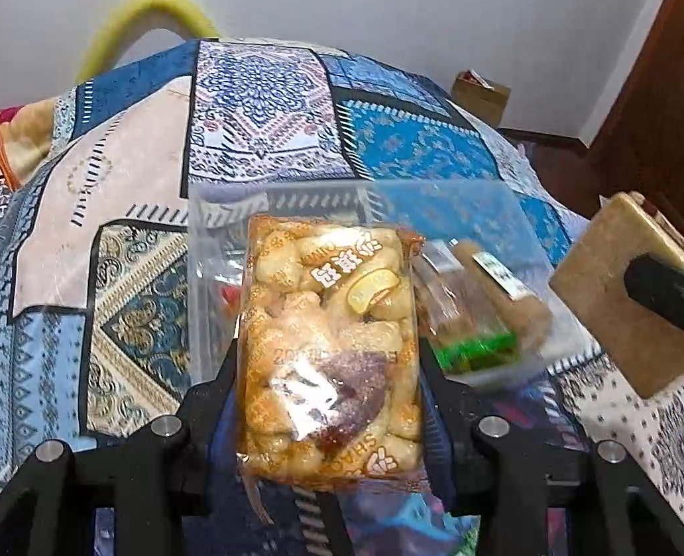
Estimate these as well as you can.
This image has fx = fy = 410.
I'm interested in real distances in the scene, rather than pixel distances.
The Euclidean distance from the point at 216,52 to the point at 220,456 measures 51.8 cm.
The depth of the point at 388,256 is 11.3 cm.
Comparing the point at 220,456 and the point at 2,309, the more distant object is the point at 2,309.
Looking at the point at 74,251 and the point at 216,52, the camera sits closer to the point at 74,251.
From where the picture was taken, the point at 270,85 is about 42.9 cm away.
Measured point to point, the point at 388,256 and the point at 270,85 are 39.5 cm apart.
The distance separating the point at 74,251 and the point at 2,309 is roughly 9.1 cm.
